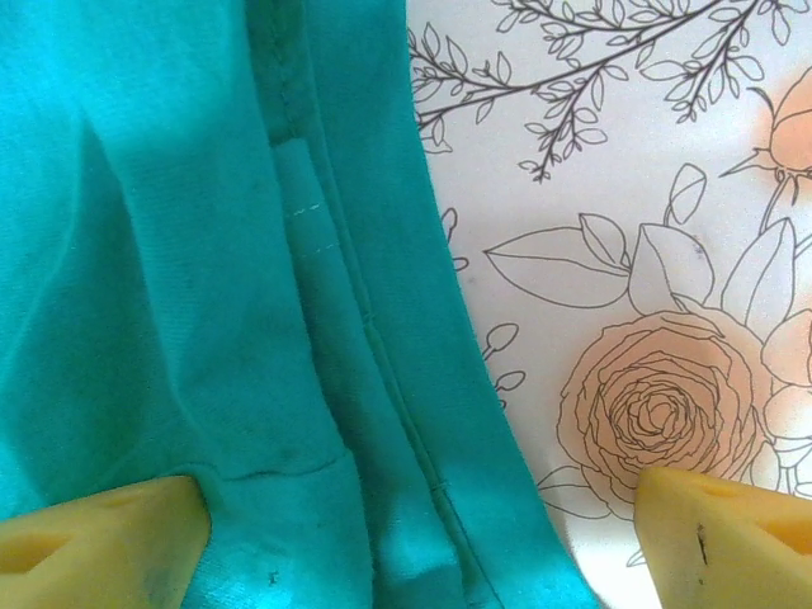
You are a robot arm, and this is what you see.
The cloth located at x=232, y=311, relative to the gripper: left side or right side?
left
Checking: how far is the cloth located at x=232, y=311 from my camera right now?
7.6 cm
